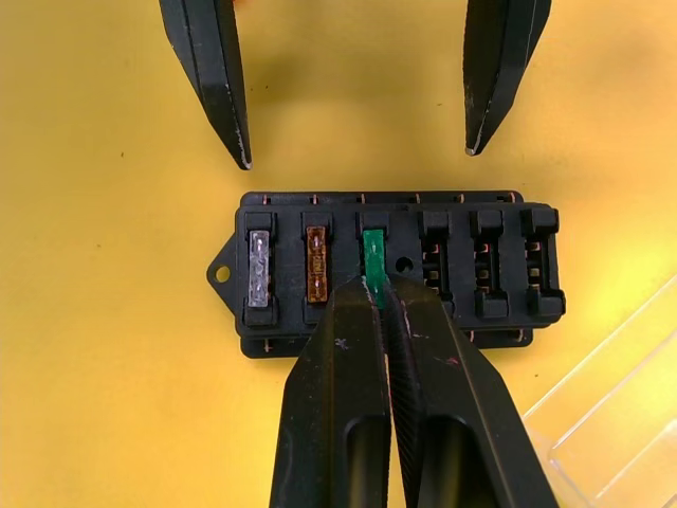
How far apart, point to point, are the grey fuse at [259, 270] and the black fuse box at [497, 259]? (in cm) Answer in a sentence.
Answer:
Measured in 3D, the distance from the grey fuse at [259, 270] to the black fuse box at [497, 259] is 7 cm.
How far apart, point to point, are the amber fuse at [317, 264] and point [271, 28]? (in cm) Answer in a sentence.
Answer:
Measured in 3D, the distance from the amber fuse at [317, 264] to point [271, 28] is 9 cm.
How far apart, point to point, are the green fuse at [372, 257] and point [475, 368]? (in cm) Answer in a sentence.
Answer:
Measured in 3D, the distance from the green fuse at [372, 257] to point [475, 368] is 5 cm.
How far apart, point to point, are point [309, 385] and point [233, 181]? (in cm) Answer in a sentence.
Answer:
Measured in 3D, the distance from point [309, 385] to point [233, 181] is 9 cm.
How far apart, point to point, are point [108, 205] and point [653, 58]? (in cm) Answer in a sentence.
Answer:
Measured in 3D, the distance from point [108, 205] to point [653, 58] is 21 cm.
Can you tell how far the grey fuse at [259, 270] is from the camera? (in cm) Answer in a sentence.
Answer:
Looking through the camera, the grey fuse at [259, 270] is about 11 cm away.
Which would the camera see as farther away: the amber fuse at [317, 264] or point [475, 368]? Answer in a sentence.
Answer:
Of the amber fuse at [317, 264] and point [475, 368], the more distant from the viewpoint is the amber fuse at [317, 264].
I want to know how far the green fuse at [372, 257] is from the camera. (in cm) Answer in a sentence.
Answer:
Relative to the camera, the green fuse at [372, 257] sits at a depth of 11 cm.
